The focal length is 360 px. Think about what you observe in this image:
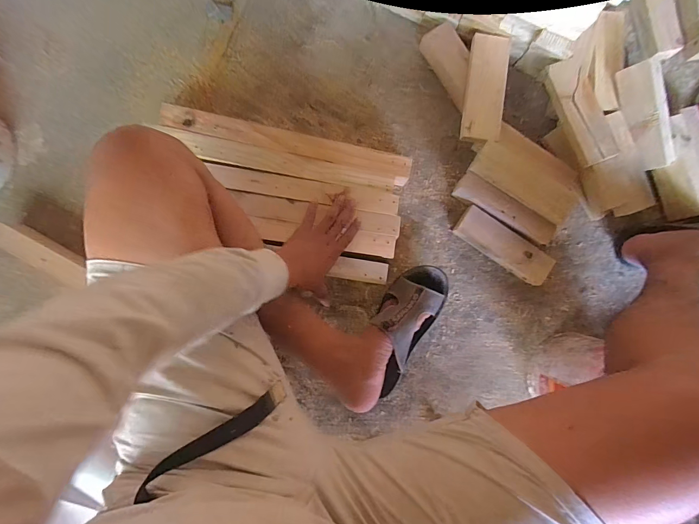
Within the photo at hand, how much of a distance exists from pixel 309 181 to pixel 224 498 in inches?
18.87

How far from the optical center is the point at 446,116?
27.80 inches

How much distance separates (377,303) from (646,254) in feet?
1.60

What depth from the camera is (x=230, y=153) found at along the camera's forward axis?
625mm

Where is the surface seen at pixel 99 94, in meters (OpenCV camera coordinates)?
(-0.453, -0.306, 0.682)

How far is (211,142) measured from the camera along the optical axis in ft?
2.04

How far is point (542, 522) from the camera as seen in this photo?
0.31m

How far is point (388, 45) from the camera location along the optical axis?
0.72m

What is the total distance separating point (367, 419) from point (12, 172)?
2.568ft

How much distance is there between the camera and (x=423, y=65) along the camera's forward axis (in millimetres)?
719

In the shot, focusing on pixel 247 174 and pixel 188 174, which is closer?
pixel 188 174

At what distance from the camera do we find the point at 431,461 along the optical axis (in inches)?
14.97

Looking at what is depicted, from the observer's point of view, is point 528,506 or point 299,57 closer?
point 528,506

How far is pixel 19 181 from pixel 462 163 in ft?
2.70

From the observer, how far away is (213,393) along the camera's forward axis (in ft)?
1.29

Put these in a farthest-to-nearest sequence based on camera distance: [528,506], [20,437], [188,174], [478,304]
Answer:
[478,304] > [188,174] > [528,506] > [20,437]

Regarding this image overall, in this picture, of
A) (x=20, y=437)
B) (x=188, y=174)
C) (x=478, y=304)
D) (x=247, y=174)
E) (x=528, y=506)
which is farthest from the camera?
(x=478, y=304)

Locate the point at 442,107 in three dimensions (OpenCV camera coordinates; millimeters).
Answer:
(186, -306, 709)

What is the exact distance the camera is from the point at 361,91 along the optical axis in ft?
2.33

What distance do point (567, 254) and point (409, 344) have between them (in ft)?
1.27

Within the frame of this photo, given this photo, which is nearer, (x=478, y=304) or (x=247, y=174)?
(x=247, y=174)

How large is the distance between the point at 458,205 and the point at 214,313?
50.9 cm

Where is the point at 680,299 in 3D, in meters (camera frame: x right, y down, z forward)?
(0.441, 0.049, 0.454)
